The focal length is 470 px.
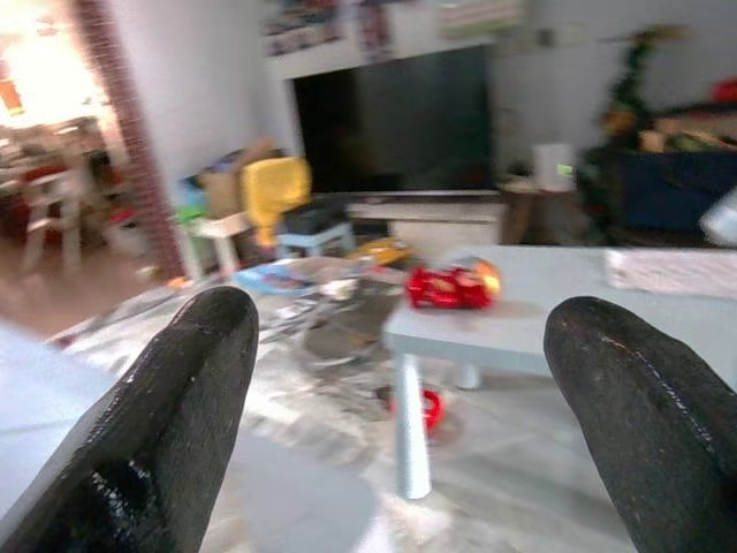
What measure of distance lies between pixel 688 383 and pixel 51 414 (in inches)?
18.42

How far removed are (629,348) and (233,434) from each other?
71mm

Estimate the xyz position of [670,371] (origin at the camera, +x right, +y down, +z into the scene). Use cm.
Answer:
(4.4, 1.4, 6.9)

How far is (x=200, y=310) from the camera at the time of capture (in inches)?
3.34

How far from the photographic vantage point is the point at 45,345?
20.74 inches

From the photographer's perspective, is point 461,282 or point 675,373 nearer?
point 675,373

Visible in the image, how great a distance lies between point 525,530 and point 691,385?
1.08 metres

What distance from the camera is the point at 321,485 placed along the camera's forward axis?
0.27 m

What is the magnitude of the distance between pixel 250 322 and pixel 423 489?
1106 millimetres

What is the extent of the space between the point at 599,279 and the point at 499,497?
0.54 m

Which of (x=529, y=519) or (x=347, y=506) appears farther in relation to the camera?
(x=529, y=519)

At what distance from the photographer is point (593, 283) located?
1002 mm

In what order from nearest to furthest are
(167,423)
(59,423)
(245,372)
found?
(167,423) < (245,372) < (59,423)

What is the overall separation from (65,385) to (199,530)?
45.3cm

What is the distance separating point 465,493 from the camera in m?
1.09

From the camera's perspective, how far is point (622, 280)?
99.7 centimetres

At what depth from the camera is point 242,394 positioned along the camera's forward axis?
9.2cm

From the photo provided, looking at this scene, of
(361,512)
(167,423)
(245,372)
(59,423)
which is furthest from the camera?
(59,423)

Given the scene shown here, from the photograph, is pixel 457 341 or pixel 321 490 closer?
pixel 321 490

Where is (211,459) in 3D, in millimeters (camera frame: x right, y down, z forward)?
(-25, 28, 73)

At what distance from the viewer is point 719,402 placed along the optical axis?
6.3 centimetres

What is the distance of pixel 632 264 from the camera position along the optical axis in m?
1.06

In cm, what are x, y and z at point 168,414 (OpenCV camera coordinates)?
(-2.7, 1.8, 6.1)
